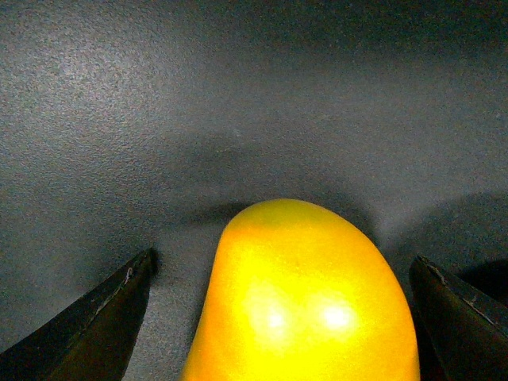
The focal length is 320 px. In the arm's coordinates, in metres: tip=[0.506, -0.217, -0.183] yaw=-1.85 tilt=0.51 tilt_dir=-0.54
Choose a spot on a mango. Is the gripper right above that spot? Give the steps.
Mango: pixel (302, 310)
Going straight down, the gripper lands at: (278, 265)
Error right in the picture: about -0.003 m
Error up in the picture: about 0.000 m
Picture right, in the arm's axes = (cos(yaw), sin(yaw)) = (cos(-1.85), sin(-1.85)) = (-0.276, -0.961)
Picture up, in the arm's axes = (-sin(yaw), cos(yaw)) = (0.961, -0.276)
Move = error right * picture right + error up * picture up = -0.003 * (-0.276, -0.961) + 0.000 * (0.961, -0.276) = (0.001, 0.003) m
Goal = tip + move = (0.506, -0.217) + (0.001, 0.003) = (0.507, -0.214) m
Distance to move = sqrt(0.001^2 + 0.003^2) = 0.003 m
Lined up (within 0.02 m)? 0.003 < 0.02, so yes
